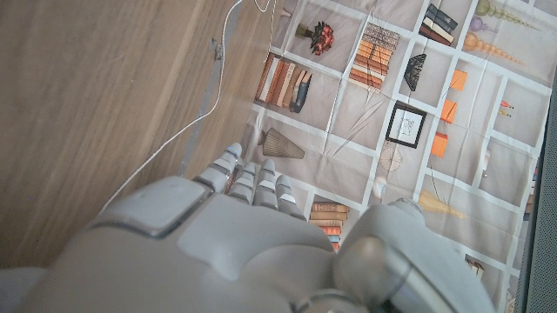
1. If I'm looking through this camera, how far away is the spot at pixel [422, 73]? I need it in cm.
~58 cm
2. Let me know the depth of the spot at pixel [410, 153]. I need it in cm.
~56 cm
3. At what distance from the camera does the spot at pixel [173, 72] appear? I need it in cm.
~19 cm
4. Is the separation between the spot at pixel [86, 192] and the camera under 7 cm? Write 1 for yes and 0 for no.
0
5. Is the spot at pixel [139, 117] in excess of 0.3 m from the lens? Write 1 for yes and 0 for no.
0
